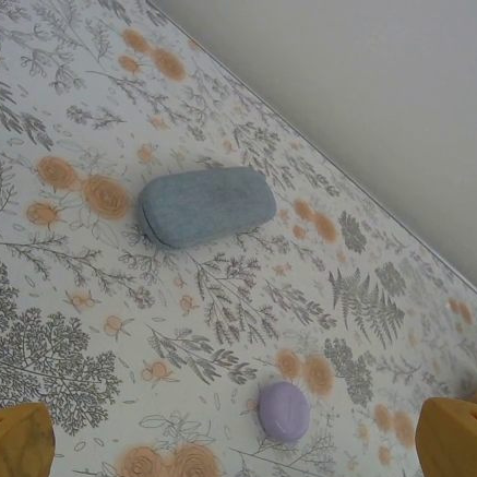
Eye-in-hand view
will need to grip the grey-blue case near (206, 205), how wide is it
No need to be exact. Reply in plain English.
Answer:
About 63 mm across.
The small round lilac case near (283, 412) is how far from the camera? No need to be exact. Reply in plain English.
Answer:
Somewhere near 351 mm.
please estimate depth for the grey-blue case near (206, 205)
No need to be exact. Reply in plain English.
Answer:
The camera is 363 mm from the grey-blue case near (206, 205).
